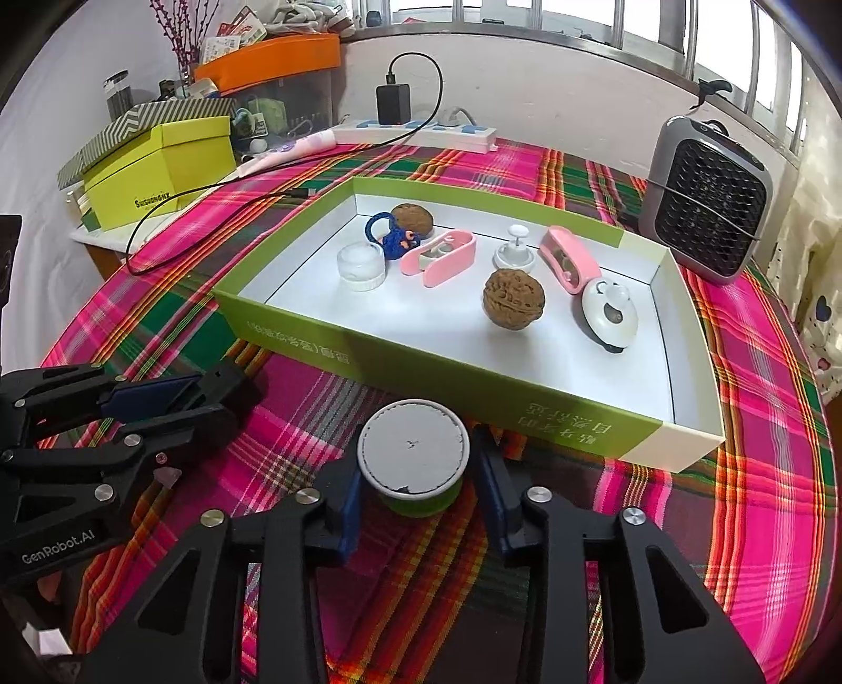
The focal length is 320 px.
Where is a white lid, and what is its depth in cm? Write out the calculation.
Pixel: (413, 447)
Edge pixels: (357, 449), (469, 449)
Apparent span = 469 − 357 = 112 px
Actual span ≈ 3.3 cm
Distance = focal length × actual span / apparent span = 320 × 3.3 / 112 = 9.4 cm
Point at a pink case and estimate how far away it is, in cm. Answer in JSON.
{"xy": [583, 269], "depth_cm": 16.6}
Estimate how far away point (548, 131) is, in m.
0.436
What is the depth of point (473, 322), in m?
0.166
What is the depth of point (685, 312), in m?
0.135
